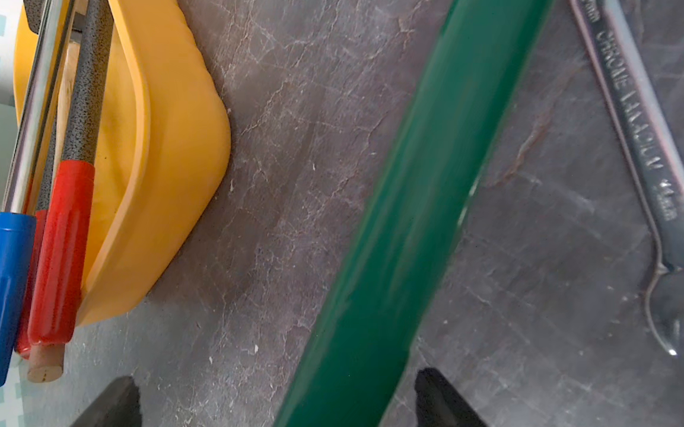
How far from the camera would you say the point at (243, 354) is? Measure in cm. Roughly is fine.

25 centimetres

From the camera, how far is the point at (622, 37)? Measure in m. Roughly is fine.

0.13 metres

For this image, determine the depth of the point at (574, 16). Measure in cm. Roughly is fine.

14 centimetres

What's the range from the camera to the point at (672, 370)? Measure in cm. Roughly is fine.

13 centimetres

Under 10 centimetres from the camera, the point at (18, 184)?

no

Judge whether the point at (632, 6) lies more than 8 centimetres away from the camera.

yes

